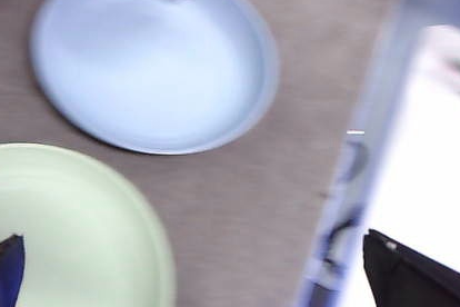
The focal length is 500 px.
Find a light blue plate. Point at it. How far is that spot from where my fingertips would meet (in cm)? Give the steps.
Where the fingertips would meet: at (194, 249), depth ≈ 13.3 cm
Light blue plate: at (160, 71), depth ≈ 44.4 cm
Forward = object depth − fingertip depth = 44.4 − 13.3 = 31.1 cm
Right of the fingertips ≈ -3.0 cm
Down from the fingertips ≈ -9.4 cm
Distance = √(forward² + right² + down²) = √(31.1² + (-3.0)² + (-9.4)²) = 32.6 cm
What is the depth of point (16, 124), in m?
0.404
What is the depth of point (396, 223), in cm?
41.8
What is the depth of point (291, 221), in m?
0.399
